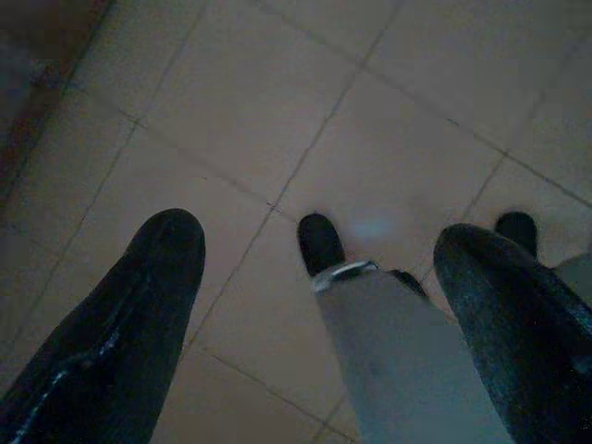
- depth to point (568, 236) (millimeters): 615
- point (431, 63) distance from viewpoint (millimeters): 602
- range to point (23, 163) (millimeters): 656
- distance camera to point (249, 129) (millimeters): 632
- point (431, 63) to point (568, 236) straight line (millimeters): 361
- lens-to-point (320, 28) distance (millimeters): 608
